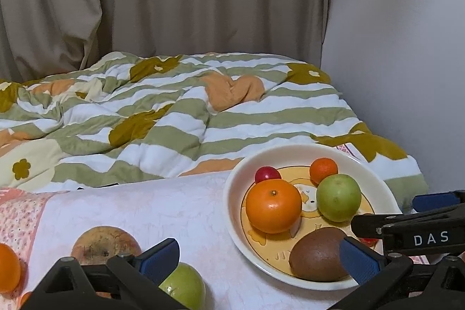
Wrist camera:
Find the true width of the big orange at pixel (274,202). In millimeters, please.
Approximately 56 millimeters.
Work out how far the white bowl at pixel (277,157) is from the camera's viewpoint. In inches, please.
Close to 13.2 inches.
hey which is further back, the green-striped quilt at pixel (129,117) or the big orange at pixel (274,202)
The green-striped quilt.
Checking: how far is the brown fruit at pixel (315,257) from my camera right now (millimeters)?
About 223 millimeters.
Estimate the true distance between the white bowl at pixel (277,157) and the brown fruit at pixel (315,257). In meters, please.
Best guess: 0.152 meters.
